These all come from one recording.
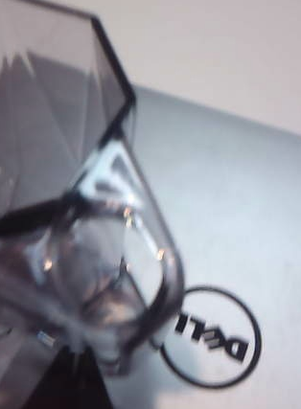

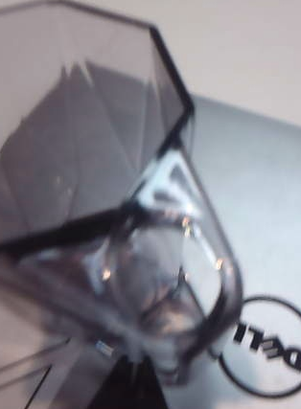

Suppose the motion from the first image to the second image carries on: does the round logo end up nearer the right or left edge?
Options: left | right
right
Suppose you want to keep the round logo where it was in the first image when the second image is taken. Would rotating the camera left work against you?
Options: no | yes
yes
